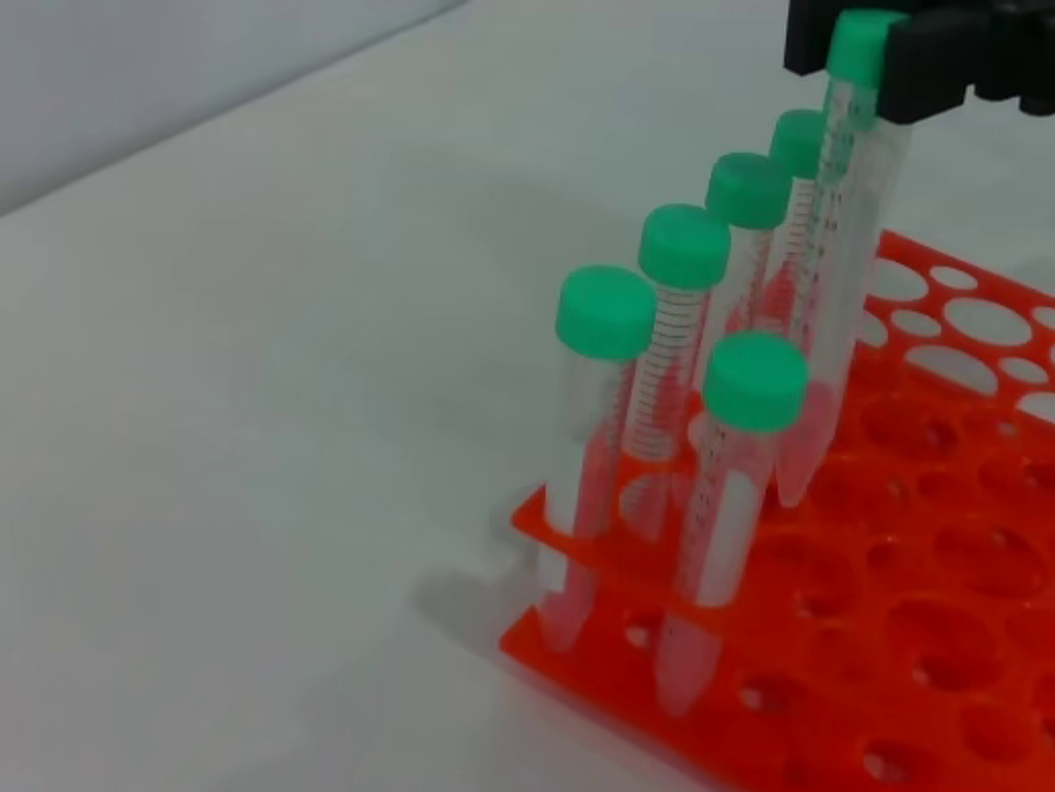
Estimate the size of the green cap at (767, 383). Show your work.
True span ≈ 1.9 cm
Endpoints: (706, 371), (802, 391)
Apparent span = √((802 - 706)² + (391 - 371)²) = 98 px
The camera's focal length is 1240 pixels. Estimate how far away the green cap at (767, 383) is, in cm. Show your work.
Depth = focal length × true span / apparent span = 1240 × 1.9 / 98 = 24.0 cm
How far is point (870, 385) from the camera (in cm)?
36.6
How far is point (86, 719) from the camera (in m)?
0.301
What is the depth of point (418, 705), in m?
0.317
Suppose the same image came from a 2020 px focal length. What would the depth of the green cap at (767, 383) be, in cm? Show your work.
Depth = focal length × true span / apparent span = 2020 × 1.9 / 98 = 39.2 cm
